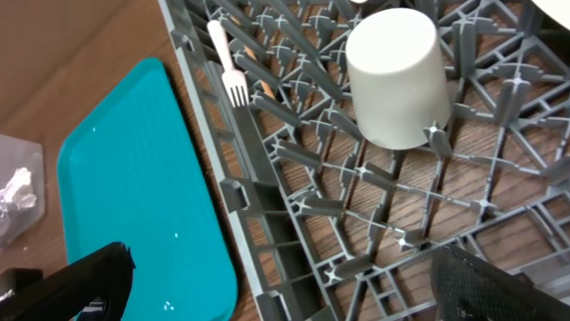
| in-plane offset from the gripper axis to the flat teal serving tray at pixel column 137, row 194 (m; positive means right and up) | -0.22, -0.20 |
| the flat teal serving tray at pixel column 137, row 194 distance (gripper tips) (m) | 0.44 |
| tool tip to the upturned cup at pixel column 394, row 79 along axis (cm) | 13 |
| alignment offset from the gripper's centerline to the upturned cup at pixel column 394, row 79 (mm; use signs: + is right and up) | +70, +24 |
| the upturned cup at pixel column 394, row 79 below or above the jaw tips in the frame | above |
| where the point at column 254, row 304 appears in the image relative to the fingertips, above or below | below |
